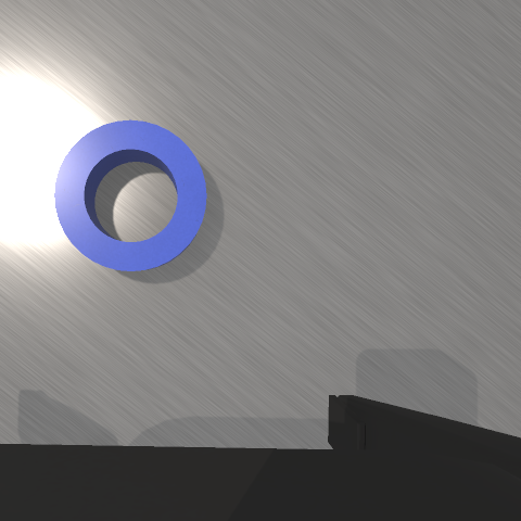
fingertip move to the roll of tape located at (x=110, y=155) - left 1 in, up 3 in and forward 0 in
gripper-frame offset to pixel (x=29, y=348) - left 2 in, up 1 in and forward 1 in
pixel (x=89, y=397) depth (from camera) - 7 in
